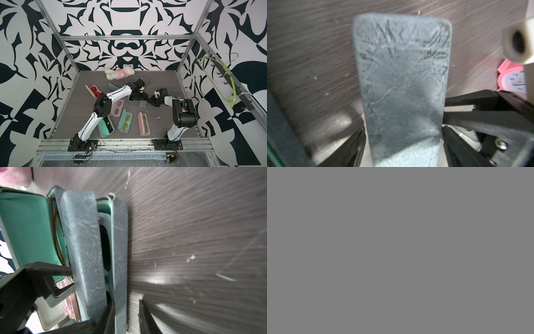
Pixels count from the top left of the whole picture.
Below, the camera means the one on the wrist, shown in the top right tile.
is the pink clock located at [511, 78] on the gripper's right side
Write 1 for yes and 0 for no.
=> 1
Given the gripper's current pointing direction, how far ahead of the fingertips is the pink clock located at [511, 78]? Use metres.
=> 0.141
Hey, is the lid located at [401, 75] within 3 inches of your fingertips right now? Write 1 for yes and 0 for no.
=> 1
